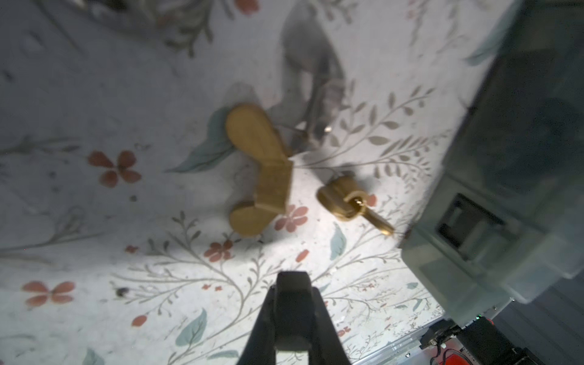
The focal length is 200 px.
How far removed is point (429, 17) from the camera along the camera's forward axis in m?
0.074

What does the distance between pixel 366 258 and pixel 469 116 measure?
100mm

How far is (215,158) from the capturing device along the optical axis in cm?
7.1

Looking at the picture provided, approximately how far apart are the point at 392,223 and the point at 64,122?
15.4 cm

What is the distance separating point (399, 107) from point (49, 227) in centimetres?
13.2

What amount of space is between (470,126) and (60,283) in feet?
0.618

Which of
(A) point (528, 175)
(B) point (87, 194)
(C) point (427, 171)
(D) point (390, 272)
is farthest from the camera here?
(D) point (390, 272)

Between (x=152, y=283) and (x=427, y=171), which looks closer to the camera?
(x=152, y=283)

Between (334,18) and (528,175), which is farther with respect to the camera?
(528,175)

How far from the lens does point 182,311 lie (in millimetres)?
104

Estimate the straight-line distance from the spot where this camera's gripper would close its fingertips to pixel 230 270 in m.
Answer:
0.032

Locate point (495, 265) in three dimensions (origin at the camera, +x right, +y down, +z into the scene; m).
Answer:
(0.099, 0.038, 0.099)

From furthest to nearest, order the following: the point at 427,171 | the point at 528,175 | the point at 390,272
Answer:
the point at 390,272 > the point at 427,171 > the point at 528,175

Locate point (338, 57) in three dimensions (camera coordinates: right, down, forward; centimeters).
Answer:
(1.6, -4.0, 7.0)

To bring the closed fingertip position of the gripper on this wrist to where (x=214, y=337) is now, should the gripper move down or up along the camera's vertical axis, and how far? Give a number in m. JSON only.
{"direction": "down", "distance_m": 0.038}

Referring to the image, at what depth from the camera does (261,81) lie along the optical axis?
6.4 centimetres

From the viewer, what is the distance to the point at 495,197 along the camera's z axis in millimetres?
97

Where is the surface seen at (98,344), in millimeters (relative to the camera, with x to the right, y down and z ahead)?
(-89, 69, 94)

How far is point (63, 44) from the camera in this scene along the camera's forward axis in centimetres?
4.6

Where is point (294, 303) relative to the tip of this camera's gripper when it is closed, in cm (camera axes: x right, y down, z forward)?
(0.1, -0.9, -1.8)

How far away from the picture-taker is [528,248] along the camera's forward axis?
90 millimetres

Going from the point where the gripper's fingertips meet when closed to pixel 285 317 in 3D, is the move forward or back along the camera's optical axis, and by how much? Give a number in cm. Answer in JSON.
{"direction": "back", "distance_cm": 2.2}

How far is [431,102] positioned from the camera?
3.74 inches

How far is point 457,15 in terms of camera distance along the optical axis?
0.255 ft

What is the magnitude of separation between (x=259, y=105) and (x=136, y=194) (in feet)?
0.160

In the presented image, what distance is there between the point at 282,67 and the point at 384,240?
12.6 centimetres

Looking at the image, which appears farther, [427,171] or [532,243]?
[427,171]
